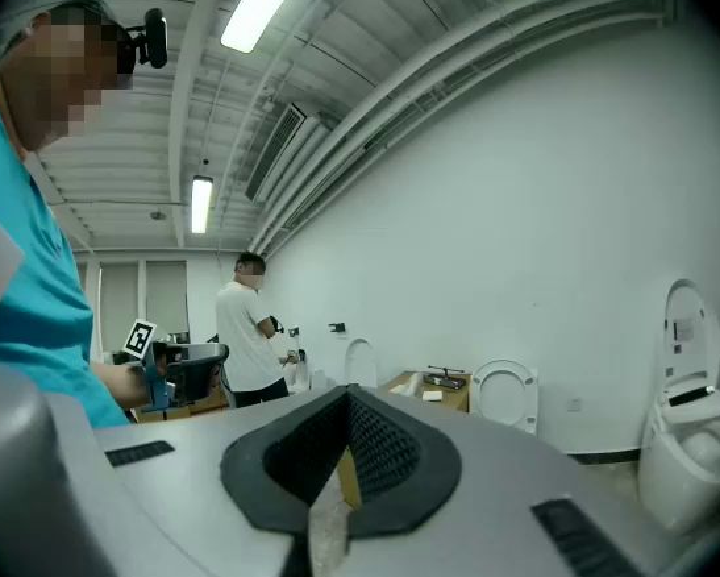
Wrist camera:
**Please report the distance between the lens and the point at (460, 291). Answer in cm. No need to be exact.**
Depth: 128 cm.

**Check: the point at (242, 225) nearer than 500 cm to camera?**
yes

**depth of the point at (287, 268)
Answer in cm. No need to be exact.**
Its depth is about 312 cm.

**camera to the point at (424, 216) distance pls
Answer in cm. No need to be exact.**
144 cm, roughly.

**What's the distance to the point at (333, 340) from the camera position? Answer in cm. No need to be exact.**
About 229 cm from the camera.

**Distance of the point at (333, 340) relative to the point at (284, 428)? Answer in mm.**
They're about 2310 mm apart.

